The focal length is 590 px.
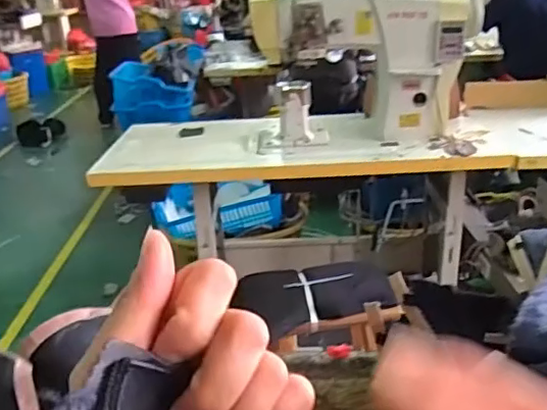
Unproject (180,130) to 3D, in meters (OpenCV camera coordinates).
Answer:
(-0.292, -0.235, 1.864)

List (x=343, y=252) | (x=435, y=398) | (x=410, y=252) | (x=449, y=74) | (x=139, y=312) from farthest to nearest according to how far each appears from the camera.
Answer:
(x=343, y=252)
(x=410, y=252)
(x=449, y=74)
(x=139, y=312)
(x=435, y=398)

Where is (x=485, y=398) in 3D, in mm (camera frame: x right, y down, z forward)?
(58, 53, 156)

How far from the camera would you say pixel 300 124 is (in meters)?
1.64

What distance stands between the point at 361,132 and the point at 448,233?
1.275 ft

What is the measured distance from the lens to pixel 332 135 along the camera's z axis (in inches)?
66.90

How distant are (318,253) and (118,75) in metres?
1.30

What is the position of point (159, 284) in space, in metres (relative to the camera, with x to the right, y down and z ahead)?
(-0.043, 0.030, 0.221)

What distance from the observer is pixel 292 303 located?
4.568ft

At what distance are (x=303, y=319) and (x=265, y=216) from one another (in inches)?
32.55

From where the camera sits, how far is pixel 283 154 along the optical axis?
167.6 centimetres

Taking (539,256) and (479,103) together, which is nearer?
(539,256)

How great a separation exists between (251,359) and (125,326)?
48 mm

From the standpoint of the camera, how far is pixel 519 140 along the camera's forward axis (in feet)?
5.16

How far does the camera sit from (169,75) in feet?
8.73

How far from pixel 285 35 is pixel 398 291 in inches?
39.42

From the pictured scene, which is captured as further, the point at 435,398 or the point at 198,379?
the point at 198,379

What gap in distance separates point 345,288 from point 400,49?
0.63 metres

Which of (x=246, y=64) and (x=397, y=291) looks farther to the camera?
(x=246, y=64)

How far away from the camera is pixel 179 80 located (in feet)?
9.09

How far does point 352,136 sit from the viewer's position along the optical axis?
66.70 inches

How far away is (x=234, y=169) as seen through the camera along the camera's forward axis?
1.66 meters

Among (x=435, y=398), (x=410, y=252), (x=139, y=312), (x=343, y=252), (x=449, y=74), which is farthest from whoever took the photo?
(x=343, y=252)
